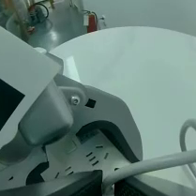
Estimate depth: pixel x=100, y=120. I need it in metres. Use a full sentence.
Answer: From the viewpoint of this photo, pixel x=100, y=120 is 0.109 metres away.
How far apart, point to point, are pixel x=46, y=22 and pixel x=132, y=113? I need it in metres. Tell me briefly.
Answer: The straight-line distance between pixel x=46, y=22 and pixel x=132, y=113 is 3.366 metres.
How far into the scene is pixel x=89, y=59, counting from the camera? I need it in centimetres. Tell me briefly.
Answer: Along the camera's viewing axis, pixel x=89, y=59 is 33.0 centimetres out.
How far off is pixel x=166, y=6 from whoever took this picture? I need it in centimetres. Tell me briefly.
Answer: The z-distance from the camera to pixel x=166, y=6 is 49.1 centimetres.
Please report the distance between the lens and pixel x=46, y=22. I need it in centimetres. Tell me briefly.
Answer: The distance between the lens and pixel x=46, y=22 is 285.0 centimetres.
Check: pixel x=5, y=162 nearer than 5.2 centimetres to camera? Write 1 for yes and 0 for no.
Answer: 0
